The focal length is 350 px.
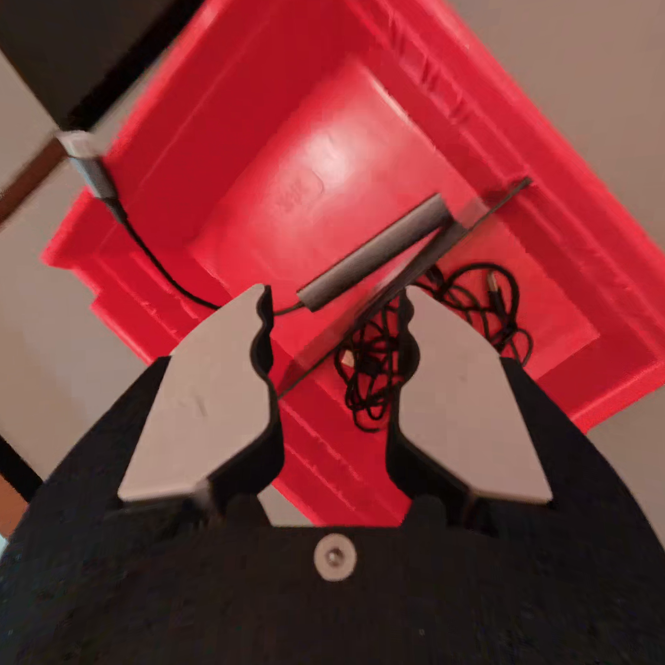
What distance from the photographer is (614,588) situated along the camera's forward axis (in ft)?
0.166

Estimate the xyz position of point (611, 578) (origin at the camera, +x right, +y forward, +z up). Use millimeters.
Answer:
(41, 51, -35)

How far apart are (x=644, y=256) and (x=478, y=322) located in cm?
11.9

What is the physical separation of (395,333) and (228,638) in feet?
0.774

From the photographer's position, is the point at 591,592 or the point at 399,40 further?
the point at 399,40

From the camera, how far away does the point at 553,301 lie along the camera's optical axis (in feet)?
0.797

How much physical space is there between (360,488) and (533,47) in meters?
0.303

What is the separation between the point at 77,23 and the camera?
0.793 ft

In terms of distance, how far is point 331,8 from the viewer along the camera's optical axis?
0.176 m

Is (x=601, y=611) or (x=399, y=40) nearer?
(x=601, y=611)

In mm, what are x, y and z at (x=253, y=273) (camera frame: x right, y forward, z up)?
(-61, 272, 48)

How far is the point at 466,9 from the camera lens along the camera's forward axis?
20.4 cm

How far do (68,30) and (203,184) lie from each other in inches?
6.35

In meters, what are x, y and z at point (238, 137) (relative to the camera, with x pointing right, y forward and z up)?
(-0.058, 0.212, 0.122)

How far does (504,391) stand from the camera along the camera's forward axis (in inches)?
3.19

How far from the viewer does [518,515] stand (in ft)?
0.193

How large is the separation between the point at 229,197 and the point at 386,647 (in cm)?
26.7

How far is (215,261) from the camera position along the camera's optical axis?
0.899 ft

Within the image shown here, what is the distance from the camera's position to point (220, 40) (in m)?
0.150

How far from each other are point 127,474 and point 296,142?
0.773 feet
